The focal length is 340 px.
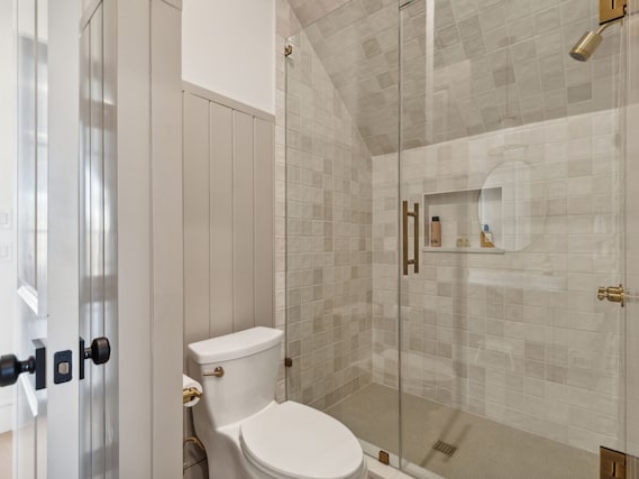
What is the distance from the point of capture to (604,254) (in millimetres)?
1303

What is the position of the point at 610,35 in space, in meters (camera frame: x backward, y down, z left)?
(-1.21, -0.73, -1.04)

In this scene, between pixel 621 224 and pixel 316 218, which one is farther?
pixel 316 218

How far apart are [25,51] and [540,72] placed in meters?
1.72

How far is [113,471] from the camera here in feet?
2.05

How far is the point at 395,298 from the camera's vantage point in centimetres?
176

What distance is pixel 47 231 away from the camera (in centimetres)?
52

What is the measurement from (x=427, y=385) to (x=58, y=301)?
159 centimetres

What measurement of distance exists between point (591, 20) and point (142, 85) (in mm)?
1575

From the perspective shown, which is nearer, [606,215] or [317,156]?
[606,215]

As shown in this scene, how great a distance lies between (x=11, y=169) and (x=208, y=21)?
1.28 metres

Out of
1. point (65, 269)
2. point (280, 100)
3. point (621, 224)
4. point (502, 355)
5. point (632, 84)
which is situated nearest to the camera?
point (65, 269)

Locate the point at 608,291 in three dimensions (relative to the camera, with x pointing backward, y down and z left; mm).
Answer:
(-1077, 164, -920)

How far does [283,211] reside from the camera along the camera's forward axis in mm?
1878

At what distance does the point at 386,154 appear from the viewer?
1826mm

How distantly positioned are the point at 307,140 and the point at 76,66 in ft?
4.71

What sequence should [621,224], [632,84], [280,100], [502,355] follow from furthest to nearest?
1. [280,100]
2. [502,355]
3. [621,224]
4. [632,84]

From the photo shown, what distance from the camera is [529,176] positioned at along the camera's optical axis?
57.7 inches

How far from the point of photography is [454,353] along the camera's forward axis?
167 centimetres

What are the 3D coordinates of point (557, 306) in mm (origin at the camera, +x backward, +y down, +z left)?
(-1436, 286, -1012)

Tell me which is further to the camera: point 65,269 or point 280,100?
point 280,100

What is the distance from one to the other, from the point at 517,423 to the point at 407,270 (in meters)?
0.82

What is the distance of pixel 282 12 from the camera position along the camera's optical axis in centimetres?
187
